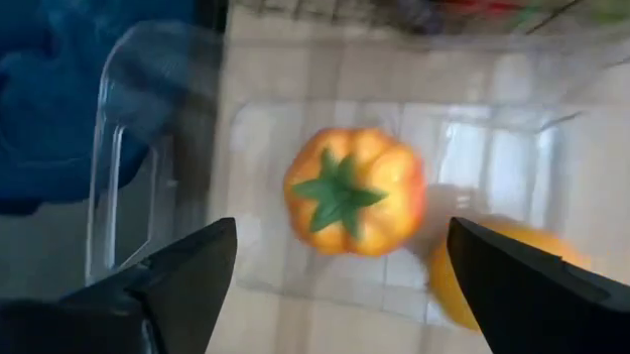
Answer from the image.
The orange pumpkin located at x=354, y=191 sits 17.4 centimetres from the camera.
The camera is separated from the surface at x=216, y=239 by 8.5 centimetres.
The orange pumpkin located at x=354, y=191 lies at a distance from the surface at x=324, y=265 of about 8.7 centimetres.
